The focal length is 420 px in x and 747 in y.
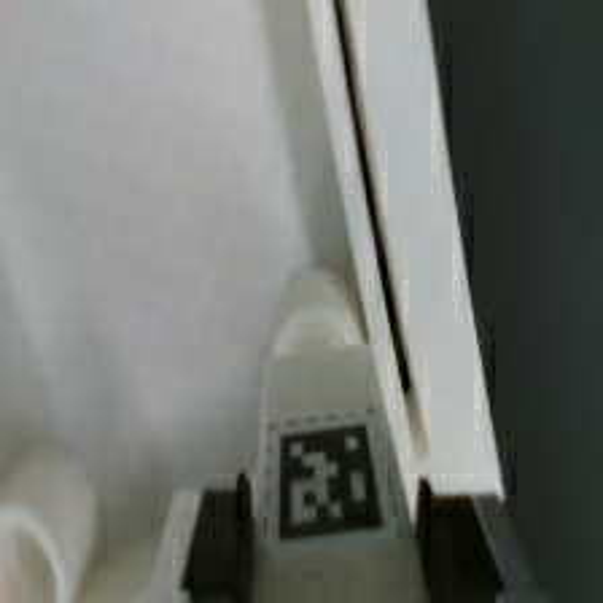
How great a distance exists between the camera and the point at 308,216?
153mm

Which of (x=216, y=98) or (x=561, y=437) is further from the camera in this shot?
(x=561, y=437)

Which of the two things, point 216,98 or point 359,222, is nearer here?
point 359,222

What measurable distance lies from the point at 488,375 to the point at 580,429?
0.131 ft

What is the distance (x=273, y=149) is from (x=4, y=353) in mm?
114

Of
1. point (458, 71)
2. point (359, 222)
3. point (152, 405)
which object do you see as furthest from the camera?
point (152, 405)

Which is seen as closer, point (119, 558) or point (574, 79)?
point (574, 79)

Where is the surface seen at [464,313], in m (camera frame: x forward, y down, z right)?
(0.131, 0.003, 0.049)

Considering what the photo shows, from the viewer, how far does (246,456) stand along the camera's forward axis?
170mm

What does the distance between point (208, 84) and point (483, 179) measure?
0.099m

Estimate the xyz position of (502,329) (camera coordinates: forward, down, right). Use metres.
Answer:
(0.162, 0.007, 0.074)

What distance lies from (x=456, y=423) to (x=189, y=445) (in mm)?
101

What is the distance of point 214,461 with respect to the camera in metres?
0.171

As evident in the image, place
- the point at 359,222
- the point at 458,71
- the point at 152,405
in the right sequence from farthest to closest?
the point at 152,405
the point at 458,71
the point at 359,222

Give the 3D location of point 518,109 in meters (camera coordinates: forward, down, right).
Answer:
(0.149, -0.037, 0.074)

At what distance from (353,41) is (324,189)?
0.038m

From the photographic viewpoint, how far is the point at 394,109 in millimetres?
121

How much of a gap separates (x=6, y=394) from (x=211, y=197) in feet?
0.310

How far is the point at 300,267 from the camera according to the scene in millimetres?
157

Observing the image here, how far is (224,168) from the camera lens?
15.1 cm

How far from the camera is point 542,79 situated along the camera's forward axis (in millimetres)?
147

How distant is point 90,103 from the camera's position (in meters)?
0.149

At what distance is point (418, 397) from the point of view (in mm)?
136
